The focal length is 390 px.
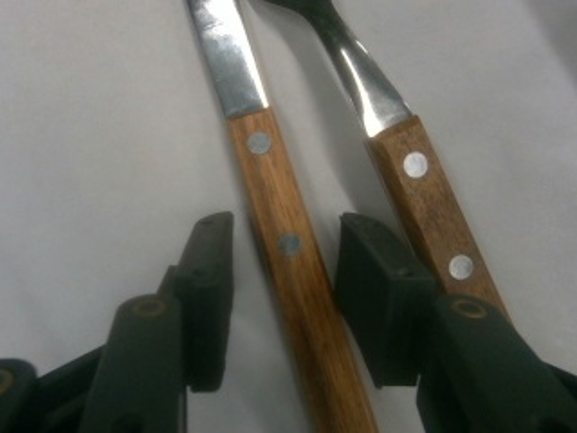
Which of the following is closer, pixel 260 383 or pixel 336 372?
pixel 336 372

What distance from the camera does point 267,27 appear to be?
4.57 inches

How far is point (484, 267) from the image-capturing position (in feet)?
0.307

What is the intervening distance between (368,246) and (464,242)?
0.032 metres

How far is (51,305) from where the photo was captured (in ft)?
0.347

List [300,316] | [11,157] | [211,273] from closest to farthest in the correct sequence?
[211,273] < [300,316] < [11,157]

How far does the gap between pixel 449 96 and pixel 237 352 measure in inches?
3.79

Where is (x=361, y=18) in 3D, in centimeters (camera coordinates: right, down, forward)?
(2.1, -5.9, 11.8)

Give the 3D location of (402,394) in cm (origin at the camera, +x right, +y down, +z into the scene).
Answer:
(3.0, 4.8, 10.8)

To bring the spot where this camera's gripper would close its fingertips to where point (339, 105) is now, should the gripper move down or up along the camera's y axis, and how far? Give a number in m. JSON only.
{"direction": "up", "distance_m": 0.039}

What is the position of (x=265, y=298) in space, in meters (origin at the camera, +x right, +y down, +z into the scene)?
(-0.007, 0.023, 0.111)

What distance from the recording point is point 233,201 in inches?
4.42

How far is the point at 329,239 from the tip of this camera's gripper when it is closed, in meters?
0.013

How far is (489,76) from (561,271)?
0.195 feet

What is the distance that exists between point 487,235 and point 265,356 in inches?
2.83

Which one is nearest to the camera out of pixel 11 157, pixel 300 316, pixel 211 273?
pixel 211 273

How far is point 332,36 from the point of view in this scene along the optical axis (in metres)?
0.094

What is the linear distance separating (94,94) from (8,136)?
0.028 meters

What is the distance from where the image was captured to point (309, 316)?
8.6 centimetres

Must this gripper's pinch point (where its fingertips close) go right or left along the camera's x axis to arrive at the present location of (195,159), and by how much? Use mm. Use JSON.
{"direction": "left", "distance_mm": 25}

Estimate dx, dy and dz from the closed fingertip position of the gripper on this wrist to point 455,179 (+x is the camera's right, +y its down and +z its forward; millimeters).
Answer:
(49, -17, 5)

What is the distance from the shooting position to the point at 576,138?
0.121 m

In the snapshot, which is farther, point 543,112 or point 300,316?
point 543,112

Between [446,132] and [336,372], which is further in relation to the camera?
[446,132]

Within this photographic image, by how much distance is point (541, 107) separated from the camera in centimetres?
12.1

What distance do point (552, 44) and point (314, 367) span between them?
4.56 inches

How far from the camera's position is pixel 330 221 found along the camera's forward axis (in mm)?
114
